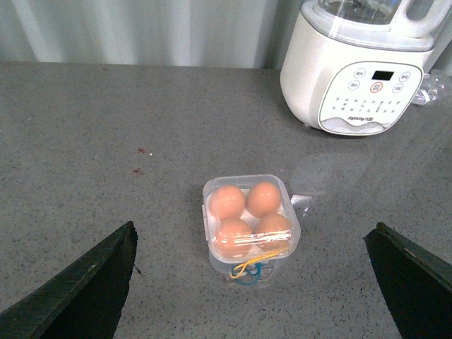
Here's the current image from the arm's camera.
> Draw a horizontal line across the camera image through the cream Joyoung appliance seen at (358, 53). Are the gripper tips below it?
yes
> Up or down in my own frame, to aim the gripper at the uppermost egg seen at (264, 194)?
down
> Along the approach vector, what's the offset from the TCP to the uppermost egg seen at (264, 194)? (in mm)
197 millimeters
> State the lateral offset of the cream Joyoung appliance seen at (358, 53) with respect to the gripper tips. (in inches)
7.2 inches right
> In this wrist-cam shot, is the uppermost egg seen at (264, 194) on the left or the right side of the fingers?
right
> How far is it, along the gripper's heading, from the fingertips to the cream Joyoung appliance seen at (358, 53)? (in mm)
358 millimeters
